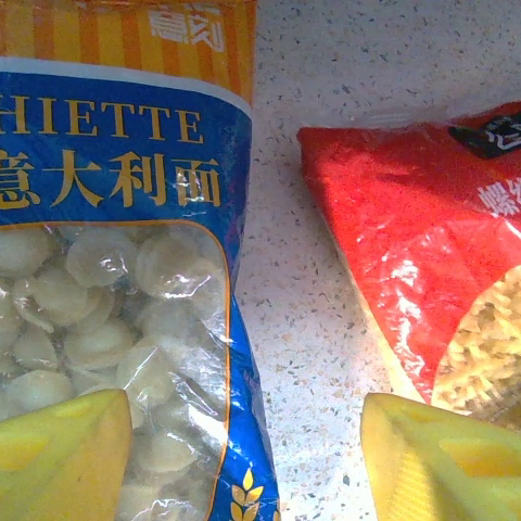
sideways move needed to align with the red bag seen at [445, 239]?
Estimate: 7.4 cm right.
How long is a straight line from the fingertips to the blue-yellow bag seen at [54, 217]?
Looks like 7.7 cm.
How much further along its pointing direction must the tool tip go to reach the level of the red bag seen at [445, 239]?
Roughly 7.7 cm ahead of the tips.
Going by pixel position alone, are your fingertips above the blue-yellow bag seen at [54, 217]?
No.
